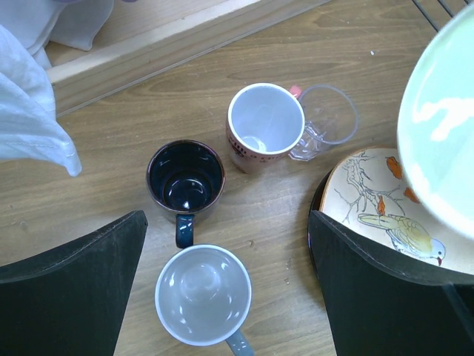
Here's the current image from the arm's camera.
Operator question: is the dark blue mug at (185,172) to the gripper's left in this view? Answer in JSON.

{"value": true}

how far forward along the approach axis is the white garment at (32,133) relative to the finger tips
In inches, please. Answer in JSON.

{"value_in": 0.9}

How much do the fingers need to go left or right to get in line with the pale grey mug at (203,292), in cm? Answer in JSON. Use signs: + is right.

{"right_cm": -2.8}

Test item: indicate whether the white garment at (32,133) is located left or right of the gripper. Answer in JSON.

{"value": "left"}

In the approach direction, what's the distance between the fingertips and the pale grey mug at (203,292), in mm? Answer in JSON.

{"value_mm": 15}

